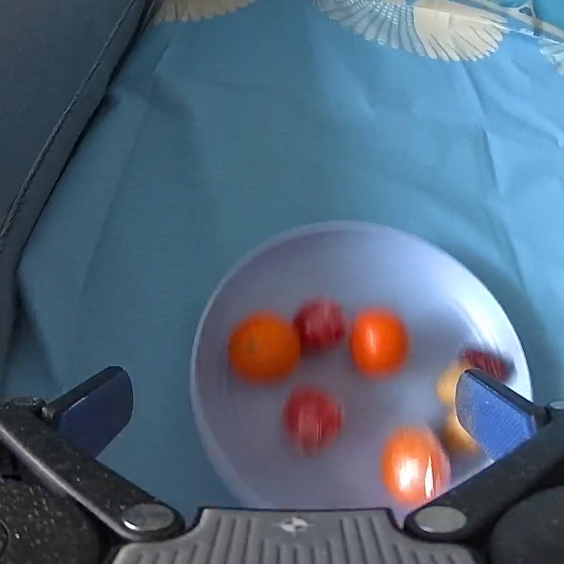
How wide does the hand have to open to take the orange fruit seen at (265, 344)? 3.8 centimeters.
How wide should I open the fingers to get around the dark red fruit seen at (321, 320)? 2.7 centimeters.
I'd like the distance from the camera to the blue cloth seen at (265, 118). 39.2 centimeters.
